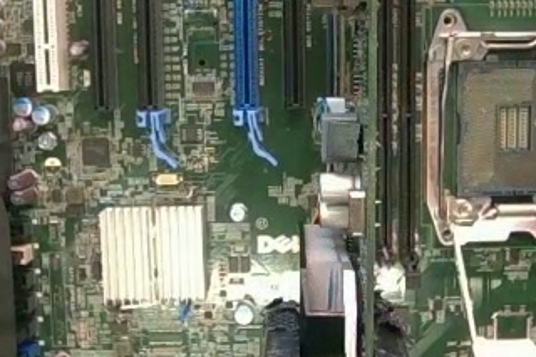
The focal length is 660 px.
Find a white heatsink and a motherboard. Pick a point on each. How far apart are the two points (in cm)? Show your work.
White heatsink: pixel (154, 255), depth ≈ 28.8 cm
Motherboard: pixel (166, 150), depth ≈ 28.7 cm
Difference across the image ≈ 4.6 cm
Depth difference = 28.8 - 28.7 = 0.1 cm
Total distance = √(difference across the image² + depth difference²) = √(4.6² + 0.1²) = 4.6 cm
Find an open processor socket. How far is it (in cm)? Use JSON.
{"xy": [518, 118], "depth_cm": 28.7}
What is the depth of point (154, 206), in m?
0.287
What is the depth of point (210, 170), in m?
0.288
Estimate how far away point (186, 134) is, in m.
0.286
